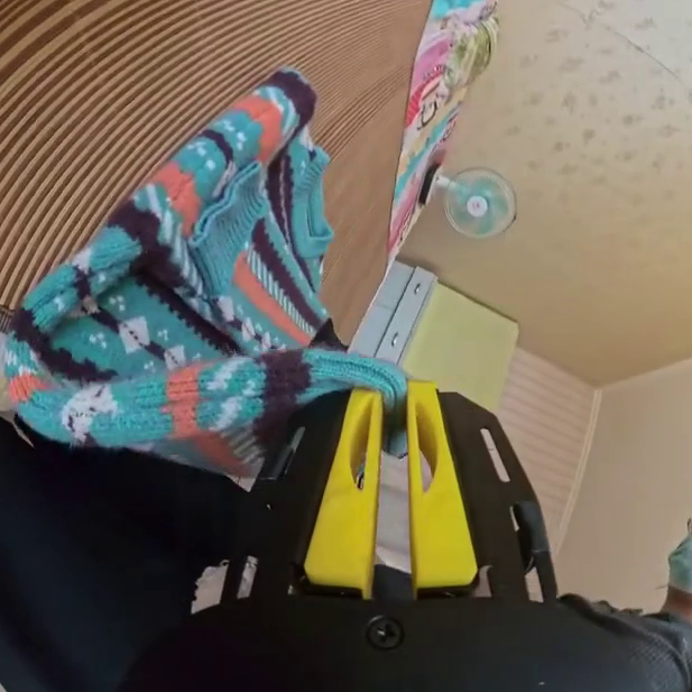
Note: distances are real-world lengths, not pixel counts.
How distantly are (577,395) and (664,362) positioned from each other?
1.08 metres

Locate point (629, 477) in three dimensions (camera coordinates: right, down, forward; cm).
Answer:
(249.0, 111.3, 187.8)

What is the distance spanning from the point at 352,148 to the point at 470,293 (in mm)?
2251

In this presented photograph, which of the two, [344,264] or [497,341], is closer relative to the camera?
[344,264]

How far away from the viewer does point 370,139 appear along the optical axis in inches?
26.17

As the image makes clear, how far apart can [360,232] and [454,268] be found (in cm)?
170.4

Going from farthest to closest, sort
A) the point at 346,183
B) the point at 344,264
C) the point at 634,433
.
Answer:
1. the point at 634,433
2. the point at 344,264
3. the point at 346,183

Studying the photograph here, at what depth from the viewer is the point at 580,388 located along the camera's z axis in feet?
8.88

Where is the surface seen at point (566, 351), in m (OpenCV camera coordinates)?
(2.050, 0.003, 2.484)

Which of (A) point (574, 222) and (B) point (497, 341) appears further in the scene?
(B) point (497, 341)

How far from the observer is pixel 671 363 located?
5.423 ft

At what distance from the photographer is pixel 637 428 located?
200.0cm

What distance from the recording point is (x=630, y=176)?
957 mm

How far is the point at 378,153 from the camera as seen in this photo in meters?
0.75

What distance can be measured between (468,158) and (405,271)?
115.6 centimetres

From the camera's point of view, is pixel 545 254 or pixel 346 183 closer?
pixel 346 183

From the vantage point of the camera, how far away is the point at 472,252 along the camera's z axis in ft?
7.03

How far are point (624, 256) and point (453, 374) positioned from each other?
1.55 m

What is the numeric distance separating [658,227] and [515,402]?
2067 millimetres

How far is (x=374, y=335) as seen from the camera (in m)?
2.40

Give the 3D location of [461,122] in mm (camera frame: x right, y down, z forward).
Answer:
(519, -1139, 1306)

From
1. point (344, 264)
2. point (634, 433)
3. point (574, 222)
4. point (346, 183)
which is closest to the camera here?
point (346, 183)

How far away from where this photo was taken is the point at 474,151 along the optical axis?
1.42 metres
